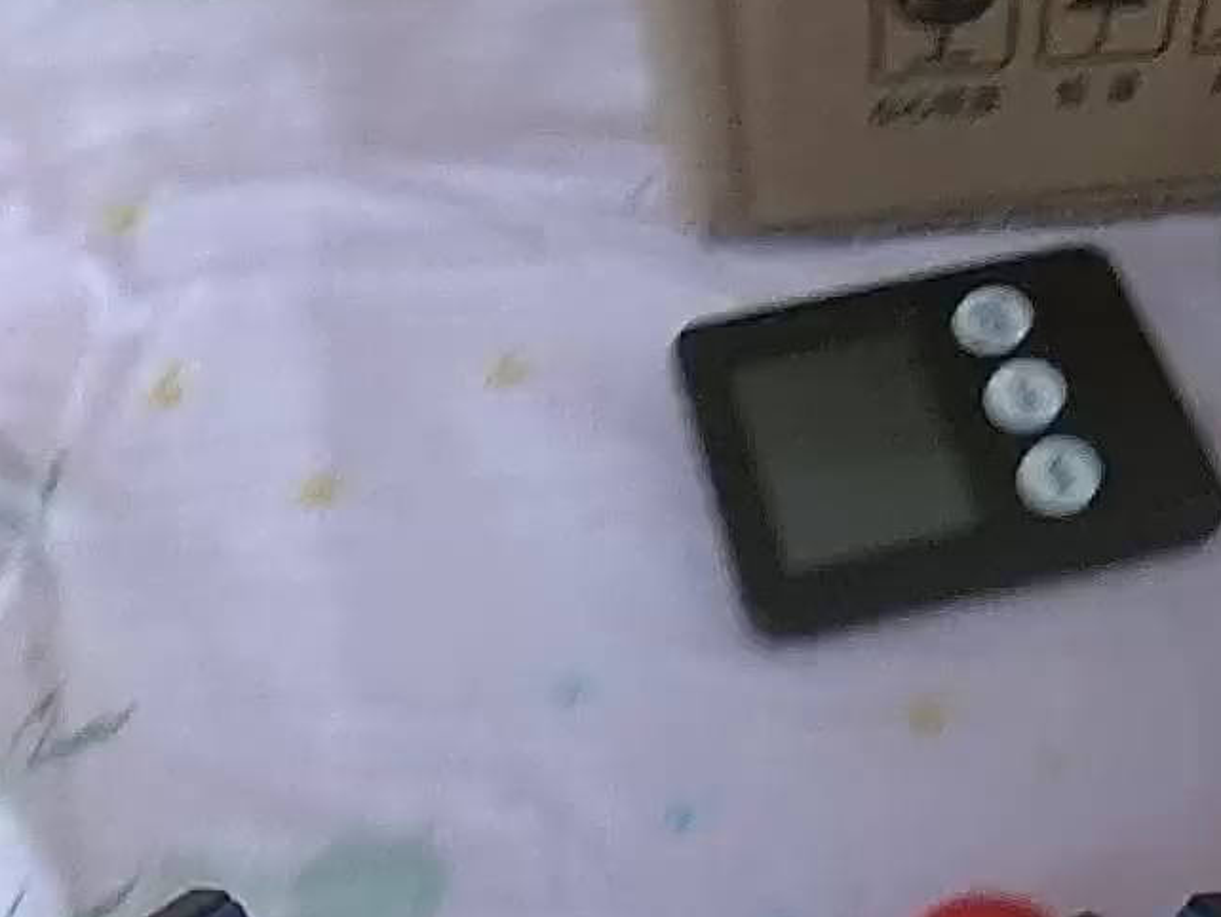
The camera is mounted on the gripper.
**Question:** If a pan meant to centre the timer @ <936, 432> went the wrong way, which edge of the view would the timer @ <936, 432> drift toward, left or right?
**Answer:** Right

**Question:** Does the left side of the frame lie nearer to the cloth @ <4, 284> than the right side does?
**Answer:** Yes

